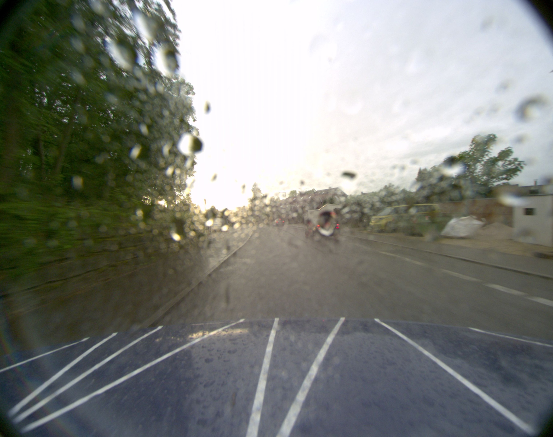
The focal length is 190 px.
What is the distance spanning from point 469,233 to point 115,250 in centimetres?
1382

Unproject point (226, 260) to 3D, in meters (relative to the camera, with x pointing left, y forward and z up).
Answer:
(1.97, 7.55, -1.55)

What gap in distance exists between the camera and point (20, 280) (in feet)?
11.0

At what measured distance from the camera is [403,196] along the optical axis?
1703cm

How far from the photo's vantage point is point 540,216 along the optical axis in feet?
23.0

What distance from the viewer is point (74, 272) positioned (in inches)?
171

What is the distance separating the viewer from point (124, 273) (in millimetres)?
5710

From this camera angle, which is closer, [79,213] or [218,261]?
[79,213]

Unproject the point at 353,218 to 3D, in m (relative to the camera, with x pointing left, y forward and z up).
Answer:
(-9.76, 24.95, 0.26)

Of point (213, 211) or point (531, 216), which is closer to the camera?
point (531, 216)

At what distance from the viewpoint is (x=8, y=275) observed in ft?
10.9

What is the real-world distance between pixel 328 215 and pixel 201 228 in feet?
52.9

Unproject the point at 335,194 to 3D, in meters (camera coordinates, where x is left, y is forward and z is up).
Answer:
(-15.85, 53.39, 7.20)

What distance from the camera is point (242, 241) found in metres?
14.6

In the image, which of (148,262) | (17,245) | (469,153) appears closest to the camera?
(17,245)

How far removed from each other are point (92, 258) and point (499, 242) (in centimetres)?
1382

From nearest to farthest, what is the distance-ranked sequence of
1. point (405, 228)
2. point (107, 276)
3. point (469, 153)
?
1. point (107, 276)
2. point (405, 228)
3. point (469, 153)

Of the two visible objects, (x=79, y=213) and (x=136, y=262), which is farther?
(x=136, y=262)

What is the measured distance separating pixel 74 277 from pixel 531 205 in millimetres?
14379

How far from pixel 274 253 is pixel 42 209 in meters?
6.94

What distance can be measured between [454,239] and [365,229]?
23.4 feet

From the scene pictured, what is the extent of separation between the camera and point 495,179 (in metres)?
20.8

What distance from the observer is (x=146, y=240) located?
22.8 feet
